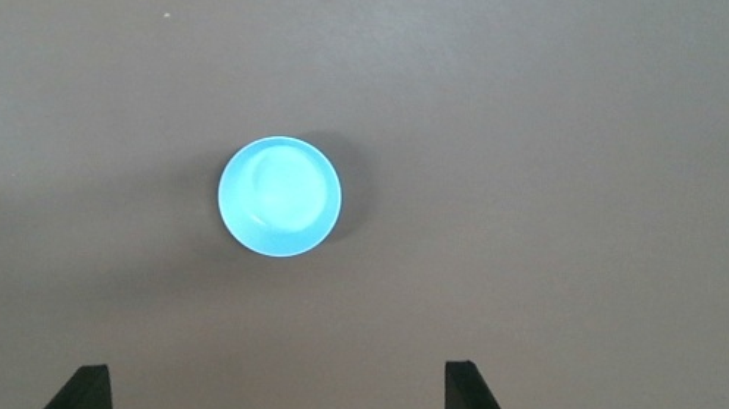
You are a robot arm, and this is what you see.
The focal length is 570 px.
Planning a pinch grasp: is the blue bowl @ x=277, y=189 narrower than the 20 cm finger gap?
yes

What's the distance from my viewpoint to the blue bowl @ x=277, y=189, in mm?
596

